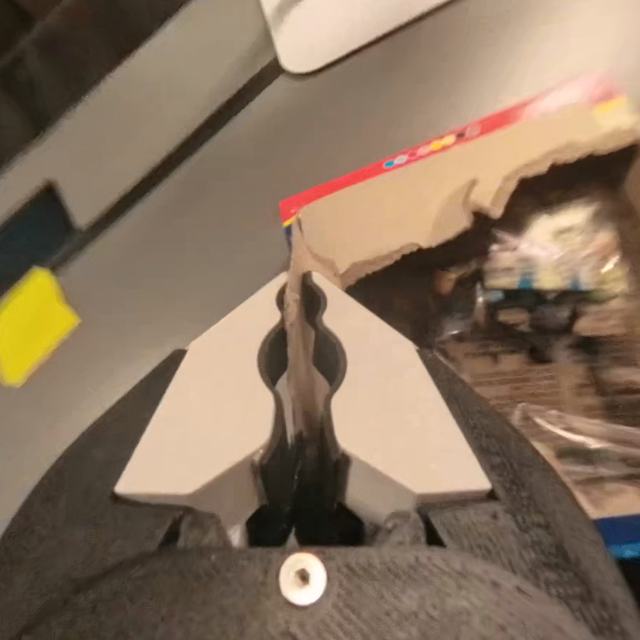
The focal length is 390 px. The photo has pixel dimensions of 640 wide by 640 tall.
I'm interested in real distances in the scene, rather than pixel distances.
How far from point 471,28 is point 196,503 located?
13.56 inches

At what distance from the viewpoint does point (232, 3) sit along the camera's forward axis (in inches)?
14.67

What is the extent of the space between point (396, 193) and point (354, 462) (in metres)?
0.170

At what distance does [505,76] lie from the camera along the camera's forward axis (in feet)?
0.850

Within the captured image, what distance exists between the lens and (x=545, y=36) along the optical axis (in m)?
0.258

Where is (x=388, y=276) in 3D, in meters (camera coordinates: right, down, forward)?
(0.039, -0.026, 0.224)

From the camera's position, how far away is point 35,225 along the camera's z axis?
0.369 metres

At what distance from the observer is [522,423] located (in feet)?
0.595

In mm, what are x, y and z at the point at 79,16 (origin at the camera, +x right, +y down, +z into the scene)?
(-1185, -1494, 1841)

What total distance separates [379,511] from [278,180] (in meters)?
0.268

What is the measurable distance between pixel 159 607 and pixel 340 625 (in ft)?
0.072

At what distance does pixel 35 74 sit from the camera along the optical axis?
181.9 cm

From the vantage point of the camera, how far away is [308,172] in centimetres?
28.7

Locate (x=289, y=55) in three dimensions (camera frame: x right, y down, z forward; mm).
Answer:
(-27, -223, 323)

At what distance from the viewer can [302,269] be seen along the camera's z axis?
146mm

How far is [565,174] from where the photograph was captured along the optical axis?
203mm
